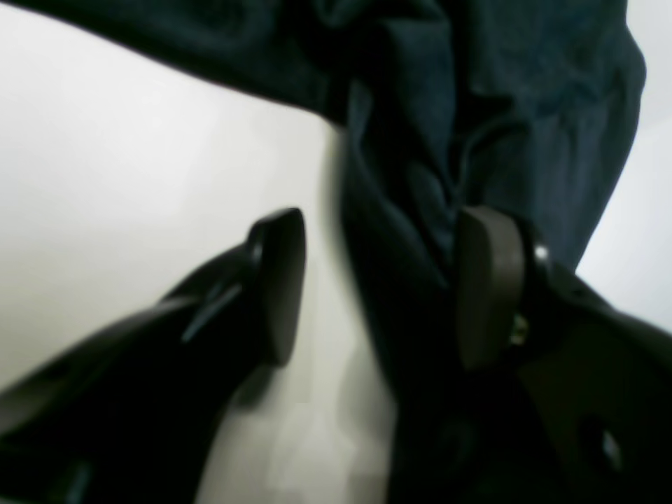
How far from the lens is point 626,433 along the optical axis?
0.056m

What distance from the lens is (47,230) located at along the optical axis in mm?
101

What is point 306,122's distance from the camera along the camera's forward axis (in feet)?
0.440

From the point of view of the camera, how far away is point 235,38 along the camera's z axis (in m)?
0.123

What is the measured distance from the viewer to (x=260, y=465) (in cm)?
11.4

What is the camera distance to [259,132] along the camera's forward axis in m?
0.127

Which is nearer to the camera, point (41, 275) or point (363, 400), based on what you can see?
point (41, 275)

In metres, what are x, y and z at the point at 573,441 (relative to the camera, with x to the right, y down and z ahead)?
(0.047, 0.037, 0.069)

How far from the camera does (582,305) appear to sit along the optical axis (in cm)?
6.7

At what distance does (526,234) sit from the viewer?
0.082 metres

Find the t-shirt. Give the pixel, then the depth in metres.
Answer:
(488, 105), 0.155 metres

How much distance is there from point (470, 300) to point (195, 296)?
0.064 meters

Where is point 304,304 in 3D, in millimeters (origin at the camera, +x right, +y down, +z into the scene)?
(-10, 17, 126)

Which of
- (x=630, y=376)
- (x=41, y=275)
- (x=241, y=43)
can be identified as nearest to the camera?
(x=630, y=376)

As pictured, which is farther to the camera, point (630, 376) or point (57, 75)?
point (57, 75)

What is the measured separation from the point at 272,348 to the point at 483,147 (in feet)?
0.390

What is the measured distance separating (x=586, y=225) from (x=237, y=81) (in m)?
0.182

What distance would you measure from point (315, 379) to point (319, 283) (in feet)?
0.100
